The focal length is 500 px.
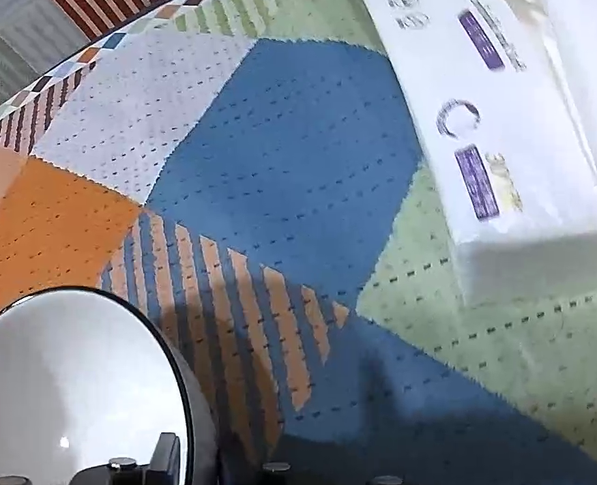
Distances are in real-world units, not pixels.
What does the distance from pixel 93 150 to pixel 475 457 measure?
0.826 ft

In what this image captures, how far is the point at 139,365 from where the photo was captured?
15.5cm

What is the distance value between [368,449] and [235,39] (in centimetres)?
23.2

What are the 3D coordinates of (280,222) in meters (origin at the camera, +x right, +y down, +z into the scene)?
(-0.007, -0.008, 0.211)

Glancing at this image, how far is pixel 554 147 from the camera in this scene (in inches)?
5.02

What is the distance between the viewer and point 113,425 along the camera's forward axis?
16.0cm

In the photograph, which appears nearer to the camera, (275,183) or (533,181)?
(533,181)

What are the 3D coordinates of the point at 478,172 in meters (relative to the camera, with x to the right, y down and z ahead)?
(0.050, -0.020, 0.135)

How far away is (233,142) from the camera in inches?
9.52

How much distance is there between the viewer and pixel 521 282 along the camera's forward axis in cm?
14.8

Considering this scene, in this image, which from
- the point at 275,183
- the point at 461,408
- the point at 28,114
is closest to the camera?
the point at 461,408

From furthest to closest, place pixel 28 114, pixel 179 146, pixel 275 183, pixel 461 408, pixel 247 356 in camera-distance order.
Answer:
pixel 28 114
pixel 179 146
pixel 275 183
pixel 247 356
pixel 461 408

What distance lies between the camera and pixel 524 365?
154 mm

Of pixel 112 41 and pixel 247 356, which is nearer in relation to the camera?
pixel 247 356

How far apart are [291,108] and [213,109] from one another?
4.4 cm

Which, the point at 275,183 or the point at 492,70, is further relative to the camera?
the point at 275,183

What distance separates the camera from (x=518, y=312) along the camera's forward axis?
0.16 metres

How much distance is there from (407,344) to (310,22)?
185 mm

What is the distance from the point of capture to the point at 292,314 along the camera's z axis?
189 mm

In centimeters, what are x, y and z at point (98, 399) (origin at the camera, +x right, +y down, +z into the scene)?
(-6.9, 5.4, 16.1)

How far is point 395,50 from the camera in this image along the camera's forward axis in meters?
0.17

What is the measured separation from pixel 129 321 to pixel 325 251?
0.09 m

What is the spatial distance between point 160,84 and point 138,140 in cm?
4.3
